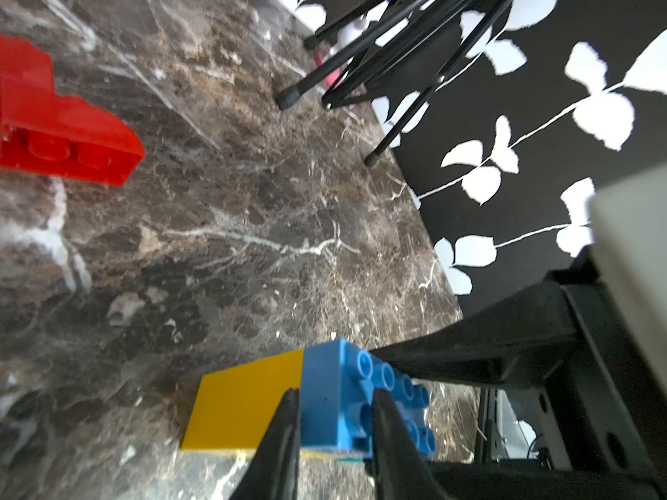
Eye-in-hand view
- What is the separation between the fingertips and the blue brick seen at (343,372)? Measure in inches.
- 0.6 in
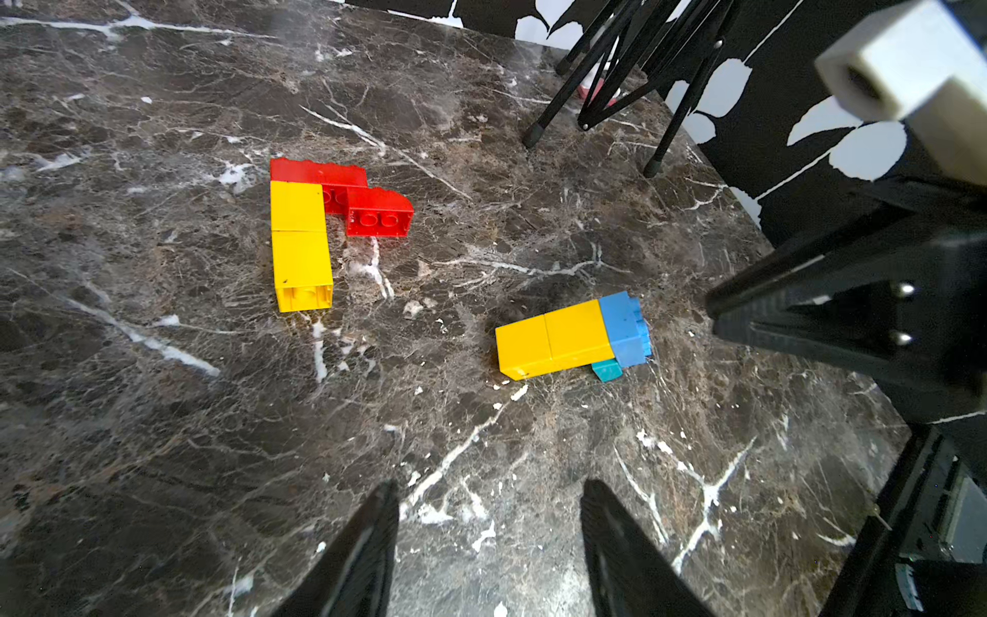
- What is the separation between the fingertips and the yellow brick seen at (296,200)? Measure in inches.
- 8.6 in
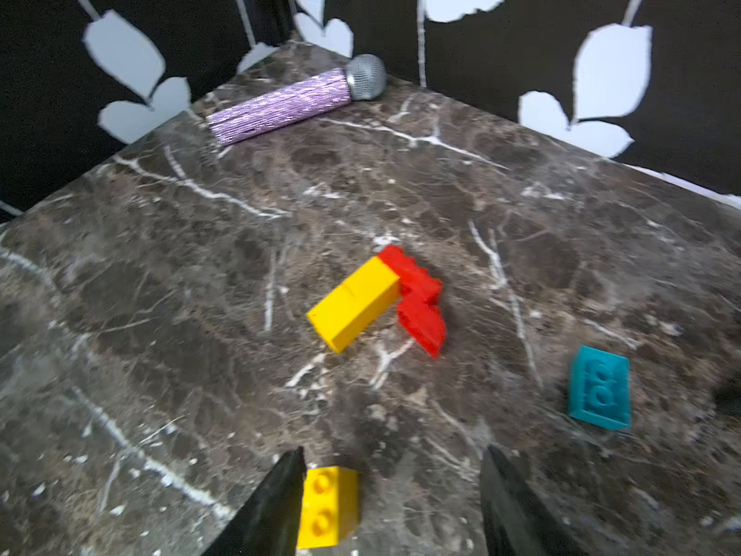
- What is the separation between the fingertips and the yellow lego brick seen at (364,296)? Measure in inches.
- 6.9 in
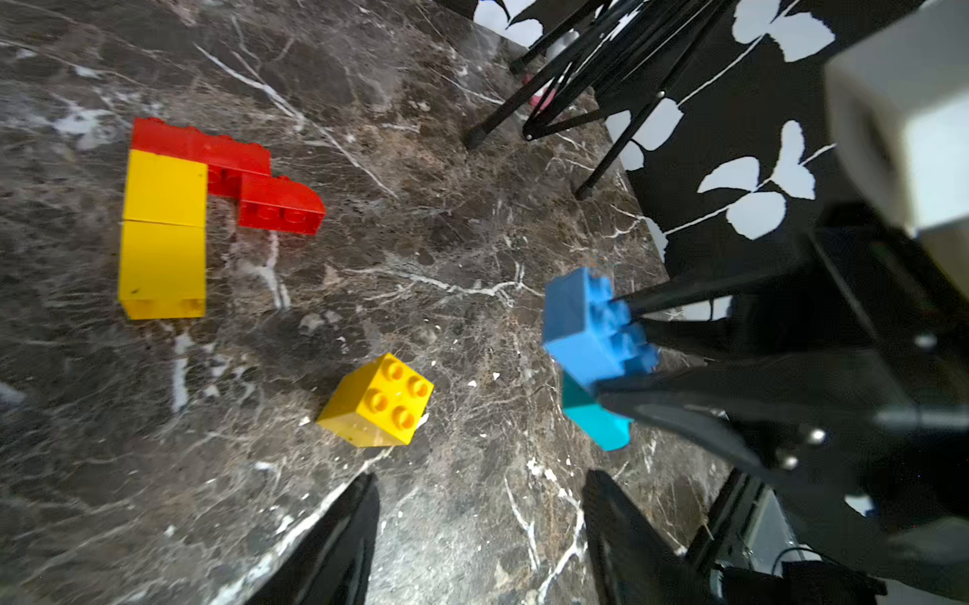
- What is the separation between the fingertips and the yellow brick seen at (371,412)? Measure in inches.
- 3.3 in
